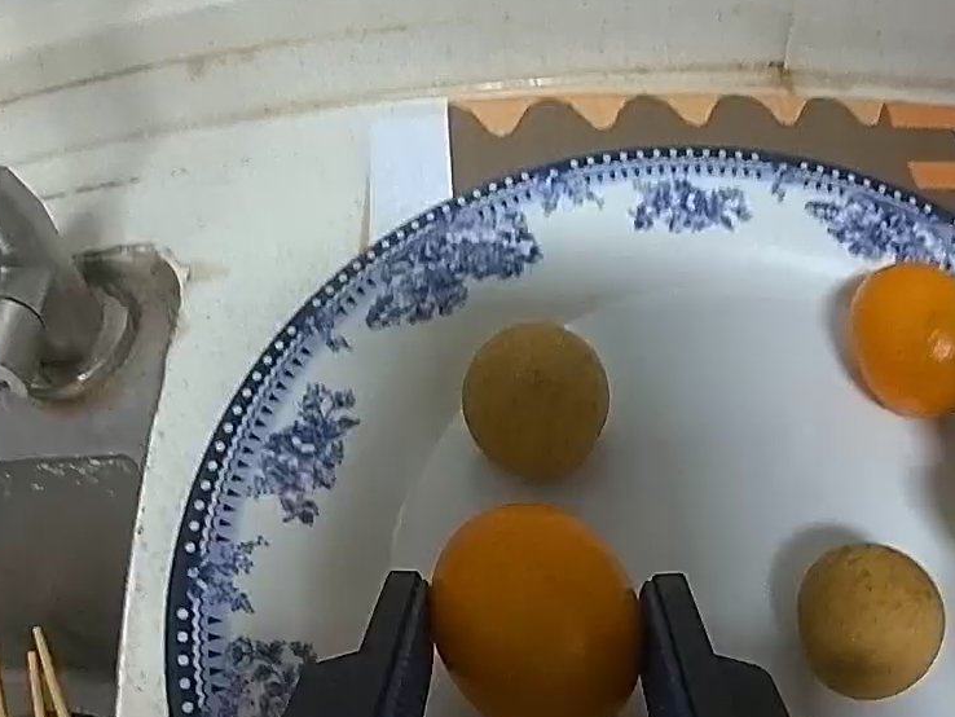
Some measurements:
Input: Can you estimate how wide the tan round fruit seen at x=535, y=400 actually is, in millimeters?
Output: Just about 27 mm.
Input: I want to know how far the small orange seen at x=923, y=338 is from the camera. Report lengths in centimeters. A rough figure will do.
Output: Roughly 15 cm from the viewpoint.
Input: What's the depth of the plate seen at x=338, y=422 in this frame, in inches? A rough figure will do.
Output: Roughly 6 in from the viewpoint.
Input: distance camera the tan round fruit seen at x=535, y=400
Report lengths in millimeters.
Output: The tan round fruit seen at x=535, y=400 sits about 140 mm away.
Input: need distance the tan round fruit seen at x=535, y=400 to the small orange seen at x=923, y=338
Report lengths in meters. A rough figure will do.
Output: About 0.08 m, straight-line.
